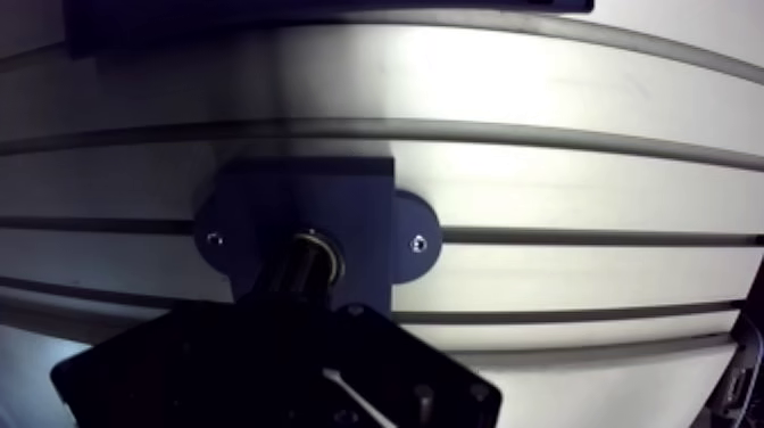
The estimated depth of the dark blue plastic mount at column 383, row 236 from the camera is 18 centimetres.
